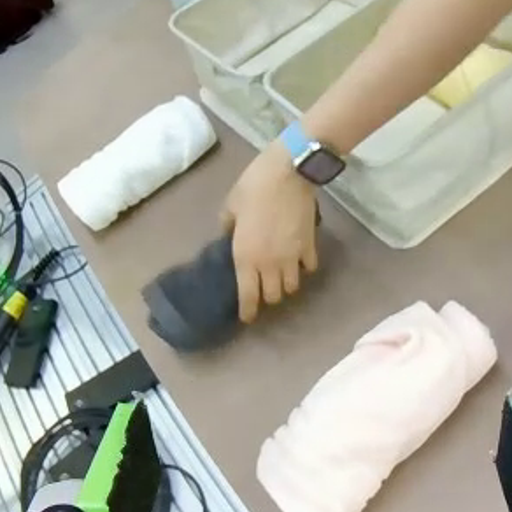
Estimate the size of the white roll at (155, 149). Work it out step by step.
True span ≈ 21.1 cm
Edges: (72, 208), (205, 114)
Span in pixels = √((205 − 72)² + (208 − 114)²) = 163 px
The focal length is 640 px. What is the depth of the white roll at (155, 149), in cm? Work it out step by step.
Depth = focal length × true span ÷ span in pixels = 640 × 21.1 ÷ 163 = 82.8 cm
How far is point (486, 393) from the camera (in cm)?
56.5
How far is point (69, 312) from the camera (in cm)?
94.6
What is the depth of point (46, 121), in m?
1.01
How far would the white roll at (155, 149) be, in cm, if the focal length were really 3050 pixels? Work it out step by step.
Depth = focal length × true span ÷ span in pixels = 3050 × 21.1 ÷ 163 = 394.8 cm
